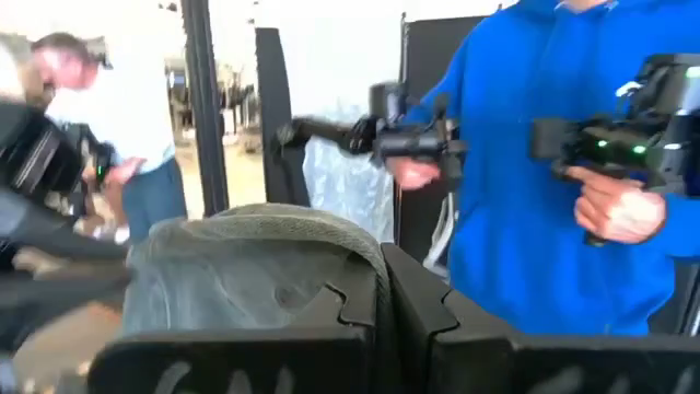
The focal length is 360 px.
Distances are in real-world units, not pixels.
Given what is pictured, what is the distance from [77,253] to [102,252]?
0.041 feet

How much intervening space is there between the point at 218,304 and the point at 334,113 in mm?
2475

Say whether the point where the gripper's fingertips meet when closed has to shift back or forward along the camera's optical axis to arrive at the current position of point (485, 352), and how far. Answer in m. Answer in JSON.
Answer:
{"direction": "back", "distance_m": 0.066}

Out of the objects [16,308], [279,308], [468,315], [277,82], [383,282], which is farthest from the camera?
[277,82]

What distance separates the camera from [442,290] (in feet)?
0.24

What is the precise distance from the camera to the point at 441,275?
71.00 inches

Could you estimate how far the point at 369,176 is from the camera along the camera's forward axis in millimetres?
2562

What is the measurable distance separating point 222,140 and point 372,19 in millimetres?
1961

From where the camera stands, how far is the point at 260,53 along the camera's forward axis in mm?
2373

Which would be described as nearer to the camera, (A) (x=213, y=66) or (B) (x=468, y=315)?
(B) (x=468, y=315)

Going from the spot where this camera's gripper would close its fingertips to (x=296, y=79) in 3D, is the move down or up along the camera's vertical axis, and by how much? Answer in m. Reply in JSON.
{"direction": "up", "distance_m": 0.879}

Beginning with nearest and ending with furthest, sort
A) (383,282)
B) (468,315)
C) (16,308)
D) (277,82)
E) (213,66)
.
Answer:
1. (468,315)
2. (383,282)
3. (16,308)
4. (213,66)
5. (277,82)

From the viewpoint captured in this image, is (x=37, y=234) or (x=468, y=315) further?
(x=37, y=234)

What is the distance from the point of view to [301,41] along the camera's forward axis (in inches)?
96.65

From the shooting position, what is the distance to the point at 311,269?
112 mm

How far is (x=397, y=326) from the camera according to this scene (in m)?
0.08

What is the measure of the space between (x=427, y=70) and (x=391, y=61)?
0.808ft

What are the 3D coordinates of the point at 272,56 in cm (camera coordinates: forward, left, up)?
(239.3, 54.1, 97.4)

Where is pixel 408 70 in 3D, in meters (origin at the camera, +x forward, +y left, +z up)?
(2.228, -0.352, 0.816)

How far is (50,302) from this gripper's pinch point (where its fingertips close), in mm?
182

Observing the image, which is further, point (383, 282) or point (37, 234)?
point (37, 234)

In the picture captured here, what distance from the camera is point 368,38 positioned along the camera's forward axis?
2.28 m

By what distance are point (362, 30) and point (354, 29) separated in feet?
0.18

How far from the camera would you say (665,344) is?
0.119 ft

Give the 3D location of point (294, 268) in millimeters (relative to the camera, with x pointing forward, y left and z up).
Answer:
(114, 19, -22)

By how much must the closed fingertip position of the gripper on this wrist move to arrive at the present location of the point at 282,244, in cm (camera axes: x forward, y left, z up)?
(0.4, 3.2, 0.5)
